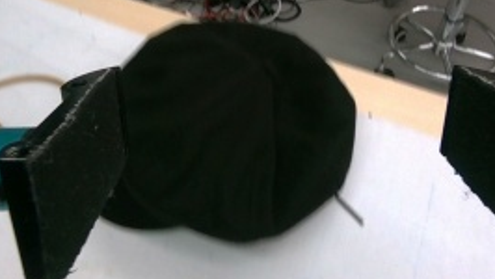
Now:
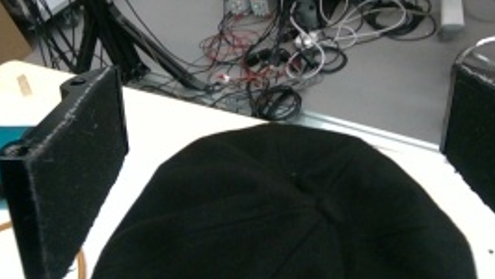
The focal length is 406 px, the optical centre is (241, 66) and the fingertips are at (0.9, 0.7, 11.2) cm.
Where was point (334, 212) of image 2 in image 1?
[272, 68]
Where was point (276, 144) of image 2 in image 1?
[235, 30]
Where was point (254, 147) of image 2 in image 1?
[219, 29]
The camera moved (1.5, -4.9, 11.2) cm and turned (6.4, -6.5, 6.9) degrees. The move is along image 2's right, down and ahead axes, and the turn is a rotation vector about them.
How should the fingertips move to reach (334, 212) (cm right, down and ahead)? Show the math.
Match in image 1: (272, 68)
Lens distortion: small
Corrected for the turn = (272, 68) rotated by (-6.4, 6.5, -6.9) degrees = (322, 107)
Disparity in y = 107 - 212 = -105 px
Pixels from centre = 107 - 66 = 41 px
Depth = (focal length * move down - pixels from centre * move ahead) / disparity = (406 * (-4.9) - 41 * 11.2) / (-105) = (-1989.4 - 459.2) / (-105) = -2448.6 / (-105) = 23.3 cm
Right of the camera = (x - centre x) * depth / focal length = (334 - 241) * 23.3 / 406 = 5.3 cm
Down from the camera = (y - centre y) * depth / focal length = (212 - 66) * 23.3 / 406 = 8.4 cm
From the fingertips = (right, down, depth) - fingertips = (5.3, 8.4, 23.3) - (0.9, 0.7, 11.2) = (4.4, 7.7, 12.1) cm
Between the fingers? no
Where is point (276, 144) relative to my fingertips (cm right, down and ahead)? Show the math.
Match in image 1: (235, 30)
Lens distortion: small
Corrected for the turn = (235, 30) rotated by (-6.4, 6.5, -6.9) degrees = (280, 74)
Disparity in y = 74 - 144 = -70 px
Pixels from centre = 74 - 66 = 8 px
Depth = (focal length * move down - pixels from centre * move ahead) / disparity = (406 * (-4.9) - 8 * 11.2) / (-70) = (-1989.4 - 89.6) / (-70) = -2079 / (-70) = 29.7 cm
Right of the camera = (x - centre x) * depth / focal length = (276 - 241) * 29.7 / 406 = 2.6 cm
Down from the camera = (y - centre y) * depth / focal length = (144 - 66) * 29.7 / 406 = 5.7 cm
From the fingertips = (right, down, depth) - fingertips = (2.6, 5.7, 29.7) - (0.9, 0.7, 11.2) = (1.7, 5.0, 18.5) cm
Between the fingers? no
